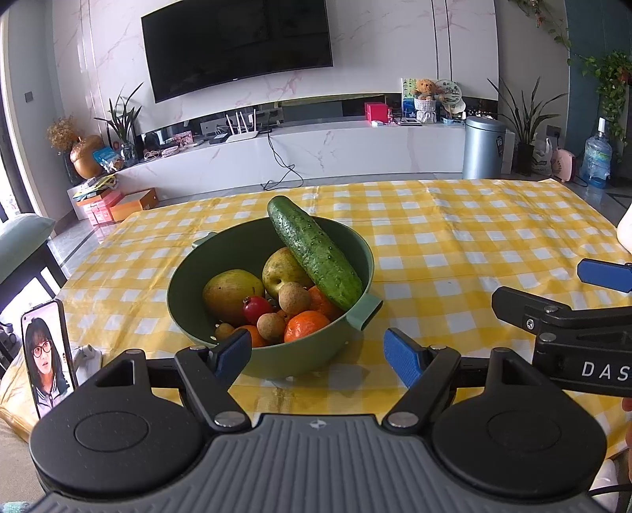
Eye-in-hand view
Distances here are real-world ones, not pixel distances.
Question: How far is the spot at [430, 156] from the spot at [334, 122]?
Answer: 0.65 m

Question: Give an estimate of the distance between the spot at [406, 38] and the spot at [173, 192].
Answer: 1.89 m

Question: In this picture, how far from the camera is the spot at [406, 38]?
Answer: 1.43 m

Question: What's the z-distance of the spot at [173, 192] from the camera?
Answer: 1.84 m

